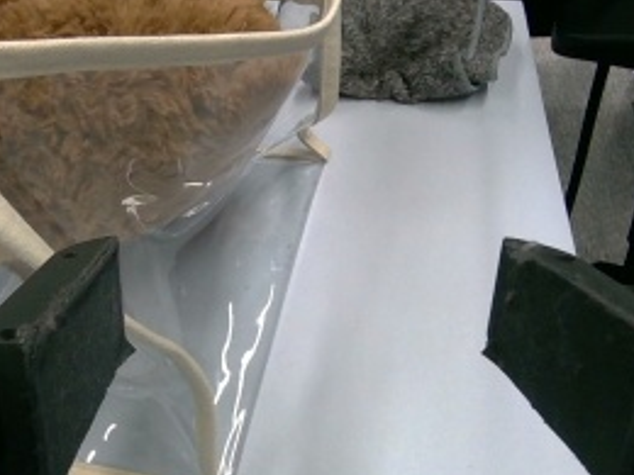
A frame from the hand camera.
1. What is the depth value of the point at (610, 135)? Give it in cm.
141.9 centimetres
2. What is the depth value of the point at (264, 286)? Give it in cm.
31.3 centimetres
3. What is the depth value of the point at (318, 283)? Give it in cm.
31.5 centimetres
4. What is the depth value of the point at (59, 315)? Give it in cm.
7.1 centimetres
5. What is the depth value of the point at (335, 298)? Give it in cm.
30.8 centimetres
6. What is the depth value of the point at (401, 42)? Give it in cm.
42.3 centimetres
7. I'm wondering how far the point at (610, 135) is from the point at (335, 298). Give it in cm.
136.2 centimetres
